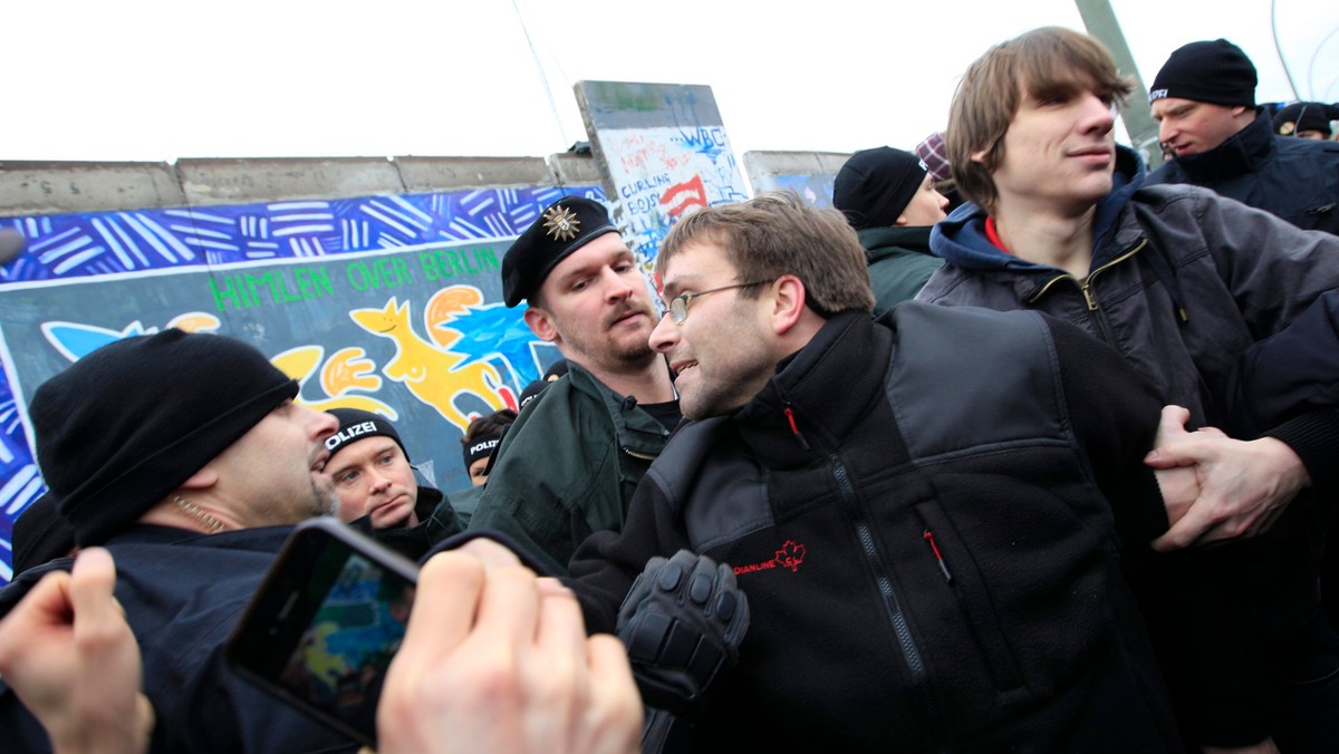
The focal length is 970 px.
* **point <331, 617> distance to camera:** 0.36 m
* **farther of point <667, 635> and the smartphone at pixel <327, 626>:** point <667, 635>
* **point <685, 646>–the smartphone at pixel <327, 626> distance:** 0.23 m
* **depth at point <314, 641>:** 0.36 m
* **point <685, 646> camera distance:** 0.54 m
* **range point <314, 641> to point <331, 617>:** 0.01 m
